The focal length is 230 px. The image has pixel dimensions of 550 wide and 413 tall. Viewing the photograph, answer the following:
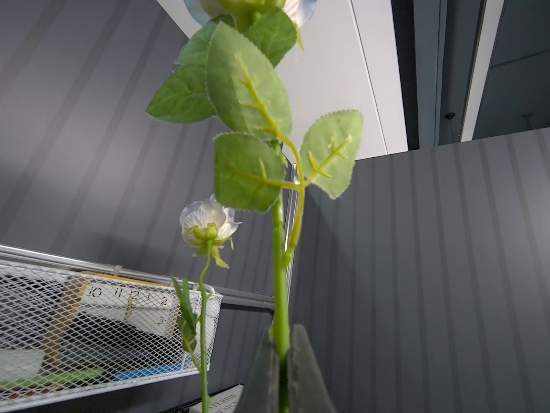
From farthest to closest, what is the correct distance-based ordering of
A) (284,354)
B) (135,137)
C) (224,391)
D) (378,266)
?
(378,266) > (224,391) > (135,137) > (284,354)

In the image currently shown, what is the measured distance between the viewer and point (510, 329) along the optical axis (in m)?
0.456

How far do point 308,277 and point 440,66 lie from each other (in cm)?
212.3

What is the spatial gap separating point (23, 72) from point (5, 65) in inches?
0.58

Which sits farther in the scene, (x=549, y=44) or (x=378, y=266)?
(x=549, y=44)

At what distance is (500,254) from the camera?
0.504 meters

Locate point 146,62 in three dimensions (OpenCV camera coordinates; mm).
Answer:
(-232, -243, 424)

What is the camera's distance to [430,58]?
1820 mm

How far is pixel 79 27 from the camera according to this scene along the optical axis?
0.343m

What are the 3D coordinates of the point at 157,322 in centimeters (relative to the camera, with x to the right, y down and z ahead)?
(-17.0, 15.7, 33.9)

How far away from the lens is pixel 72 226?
1.059 ft

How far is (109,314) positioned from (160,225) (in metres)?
0.163

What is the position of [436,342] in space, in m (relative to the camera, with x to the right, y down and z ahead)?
(0.361, 0.283, 0.509)

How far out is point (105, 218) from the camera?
14.03 inches

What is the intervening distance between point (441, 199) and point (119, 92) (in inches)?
29.31

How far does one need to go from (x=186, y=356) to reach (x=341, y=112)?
382 mm

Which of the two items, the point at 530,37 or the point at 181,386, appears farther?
the point at 530,37

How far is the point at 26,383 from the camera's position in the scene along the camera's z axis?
0.210 meters

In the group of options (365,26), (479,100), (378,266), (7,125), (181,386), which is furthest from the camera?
(479,100)

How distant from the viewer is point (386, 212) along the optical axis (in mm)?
664

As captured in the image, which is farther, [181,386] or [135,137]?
[181,386]

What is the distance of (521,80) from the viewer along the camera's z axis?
204.0 centimetres

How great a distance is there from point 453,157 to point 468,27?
1891 mm
